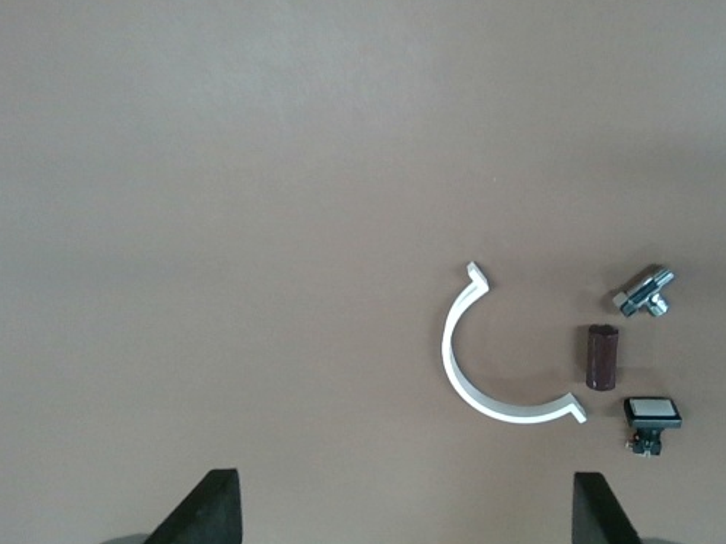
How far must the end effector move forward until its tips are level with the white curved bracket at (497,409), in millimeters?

about 418 mm

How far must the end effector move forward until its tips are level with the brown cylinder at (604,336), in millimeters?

about 378 mm

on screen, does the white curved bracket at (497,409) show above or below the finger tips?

above

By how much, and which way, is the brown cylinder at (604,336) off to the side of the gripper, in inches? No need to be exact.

6 in right

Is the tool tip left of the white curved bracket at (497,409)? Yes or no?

yes

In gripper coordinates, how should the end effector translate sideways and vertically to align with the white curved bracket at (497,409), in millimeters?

68 mm right, 98 mm down

